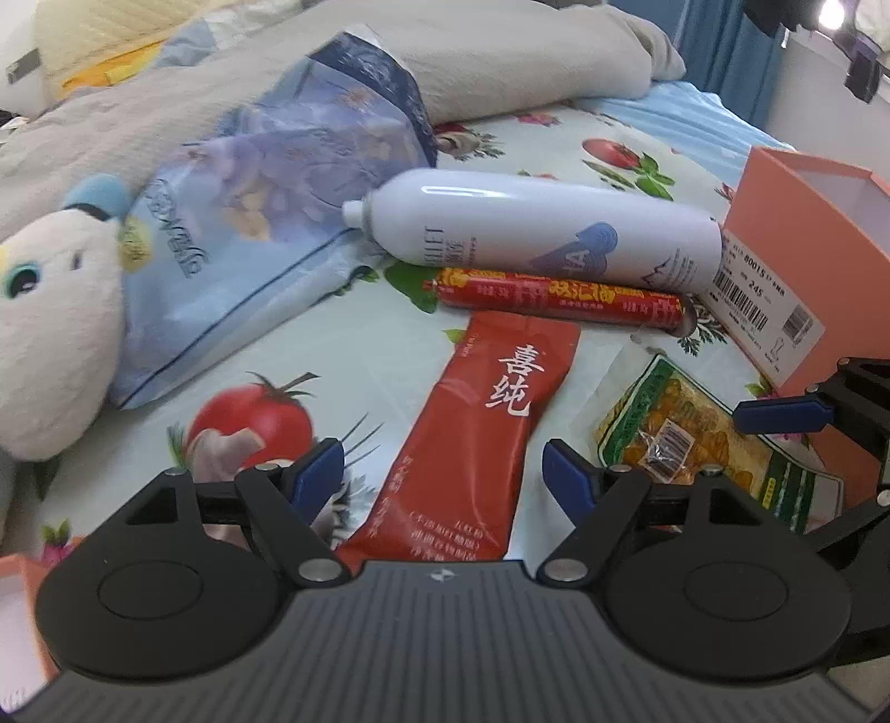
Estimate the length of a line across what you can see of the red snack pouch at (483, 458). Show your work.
Physical size ≈ 5.0 cm
Endpoints: (417, 420), (521, 480)
Size in pixels = sqrt((521 - 417)^2 + (480 - 420)^2) = 120 px
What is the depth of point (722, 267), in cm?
22.1
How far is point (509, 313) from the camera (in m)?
0.22
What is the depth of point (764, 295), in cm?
19.4
